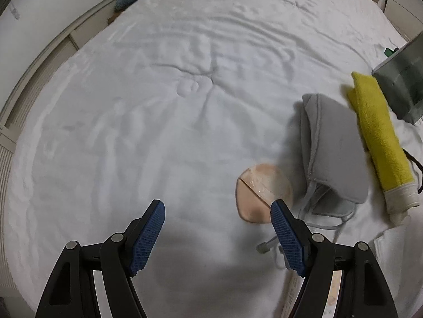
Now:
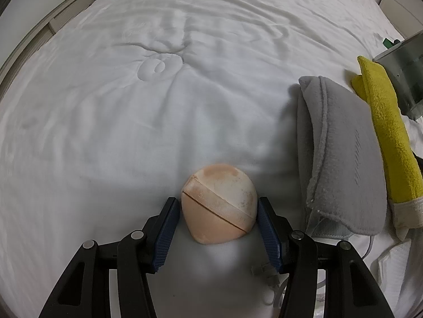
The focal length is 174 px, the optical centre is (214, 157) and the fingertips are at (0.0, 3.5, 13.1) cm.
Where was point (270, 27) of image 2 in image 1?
[279, 51]
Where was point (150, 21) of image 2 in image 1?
[180, 45]
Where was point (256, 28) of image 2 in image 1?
[268, 52]
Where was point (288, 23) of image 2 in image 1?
[294, 45]
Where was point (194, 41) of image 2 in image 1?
[220, 66]
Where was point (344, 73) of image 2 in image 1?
[341, 88]
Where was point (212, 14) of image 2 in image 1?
[232, 40]
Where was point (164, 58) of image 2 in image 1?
[197, 79]
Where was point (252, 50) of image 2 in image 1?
[265, 73]
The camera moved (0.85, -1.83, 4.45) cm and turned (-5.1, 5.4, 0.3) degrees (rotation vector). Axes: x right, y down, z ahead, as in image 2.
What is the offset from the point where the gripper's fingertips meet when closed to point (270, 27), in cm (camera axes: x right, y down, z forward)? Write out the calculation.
Same point in image 1: (279, 51)
Lens distortion: too large to triangulate
Depth ≈ 16.2 cm
Right of the camera ≈ 6.9 cm
Down from the camera ≈ -16.1 cm
Offset = (right, down, depth) - fingertips = (6.9, -16.1, 16.2) - (0.0, 3.5, 13.1) = (6.9, -19.6, 3.1) cm
Would the fingertips close on that exact spot? no
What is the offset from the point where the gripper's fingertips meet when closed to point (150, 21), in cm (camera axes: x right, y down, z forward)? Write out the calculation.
Same point in image 1: (180, 45)
Lens distortion: too large to triangulate
Depth ≈ 16.6 cm
Right of the camera ≈ -8.6 cm
Down from the camera ≈ -18.2 cm
Offset = (right, down, depth) - fingertips = (-8.6, -18.2, 16.6) - (0.0, 3.5, 13.1) = (-8.6, -21.7, 3.5) cm
Would the fingertips close on that exact spot? no
